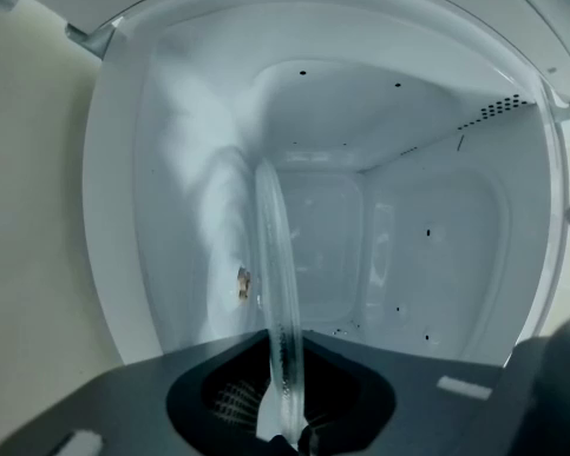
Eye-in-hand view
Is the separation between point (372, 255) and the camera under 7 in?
No
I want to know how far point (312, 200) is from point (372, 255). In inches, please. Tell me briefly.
The real-world distance between point (312, 200) and point (372, 255) is approximately 5.3 in.
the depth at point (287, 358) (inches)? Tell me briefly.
In camera coordinates, point (287, 358) has a depth of 3.3 in.
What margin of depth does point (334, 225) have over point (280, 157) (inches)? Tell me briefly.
Along the optical axis, point (334, 225) is offset behind point (280, 157) by 1.8 in.
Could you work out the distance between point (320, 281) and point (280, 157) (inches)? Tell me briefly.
The Euclidean distance from point (320, 281) to point (280, 157) measures 8.4 in.
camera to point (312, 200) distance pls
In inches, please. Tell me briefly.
Point (312, 200) lies at roughly 11.4 in from the camera.
